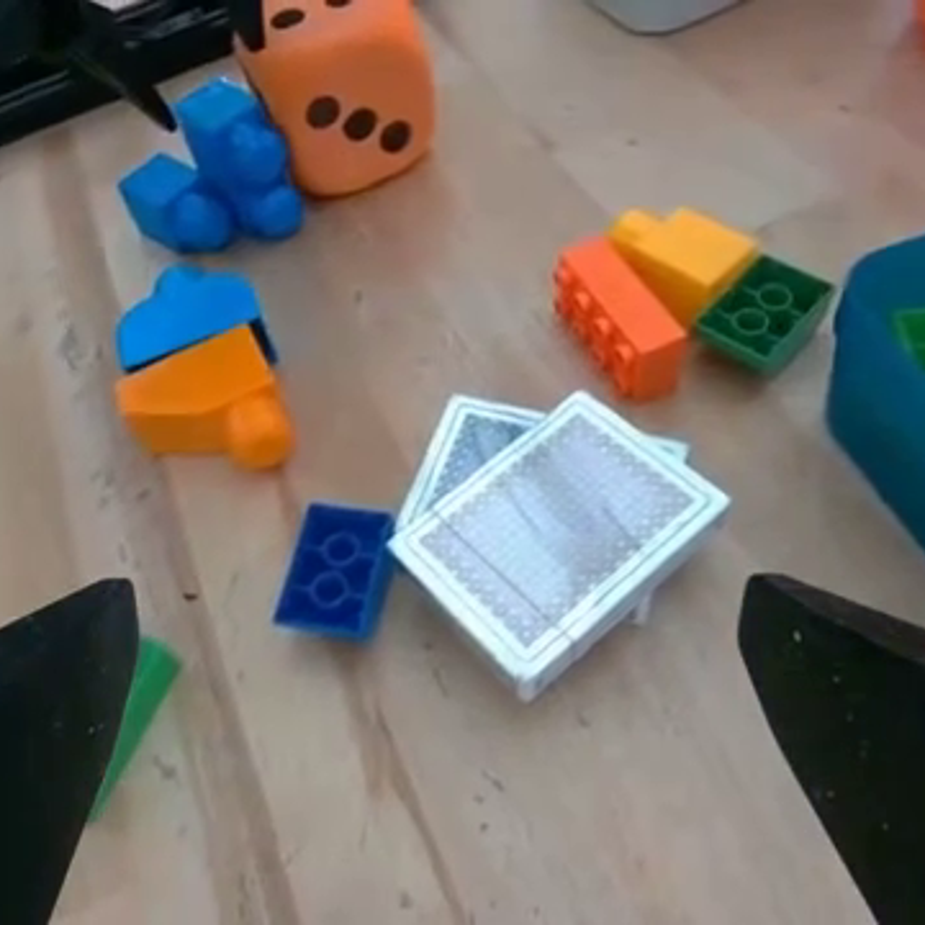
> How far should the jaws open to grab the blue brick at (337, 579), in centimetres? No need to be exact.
Best guess: 4 centimetres.
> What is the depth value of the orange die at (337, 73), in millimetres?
Close to 383 millimetres.
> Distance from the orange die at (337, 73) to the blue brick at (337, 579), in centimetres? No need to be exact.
approx 24 centimetres
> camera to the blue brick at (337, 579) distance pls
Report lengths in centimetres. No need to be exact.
Its depth is about 29 centimetres.
